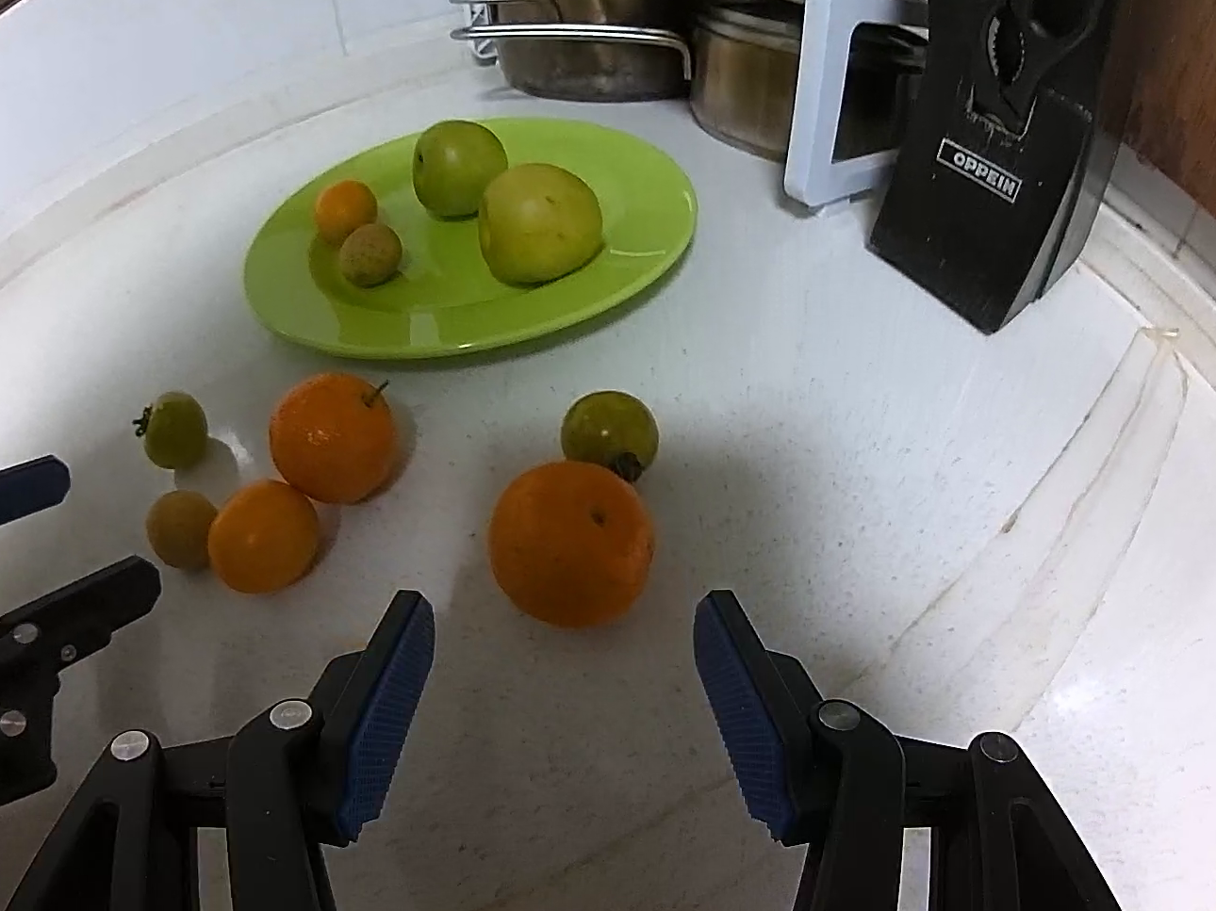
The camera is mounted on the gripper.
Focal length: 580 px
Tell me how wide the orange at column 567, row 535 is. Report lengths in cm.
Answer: 4.0 cm
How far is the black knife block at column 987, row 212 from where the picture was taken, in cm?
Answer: 18.8 cm
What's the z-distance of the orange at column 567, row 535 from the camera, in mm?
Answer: 132 mm
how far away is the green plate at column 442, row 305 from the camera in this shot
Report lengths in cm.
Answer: 23.1 cm
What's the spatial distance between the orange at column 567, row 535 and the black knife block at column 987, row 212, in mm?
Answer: 226 mm
